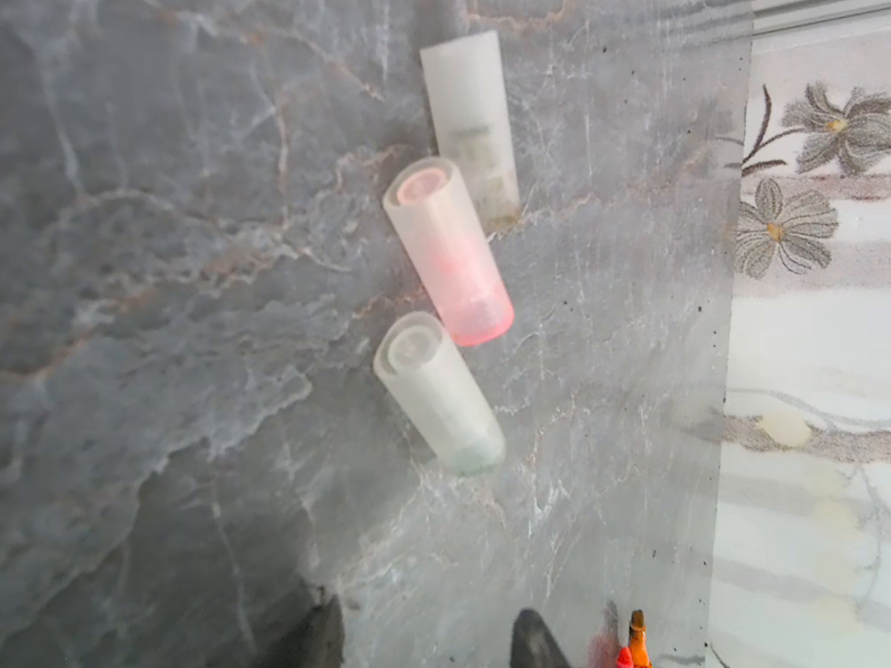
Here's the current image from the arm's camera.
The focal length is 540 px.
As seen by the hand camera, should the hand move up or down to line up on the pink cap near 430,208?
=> up
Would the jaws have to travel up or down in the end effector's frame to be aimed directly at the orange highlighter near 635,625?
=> down
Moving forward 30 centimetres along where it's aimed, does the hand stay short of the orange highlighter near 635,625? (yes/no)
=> no
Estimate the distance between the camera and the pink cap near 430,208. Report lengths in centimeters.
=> 10
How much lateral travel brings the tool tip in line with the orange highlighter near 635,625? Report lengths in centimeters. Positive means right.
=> +11
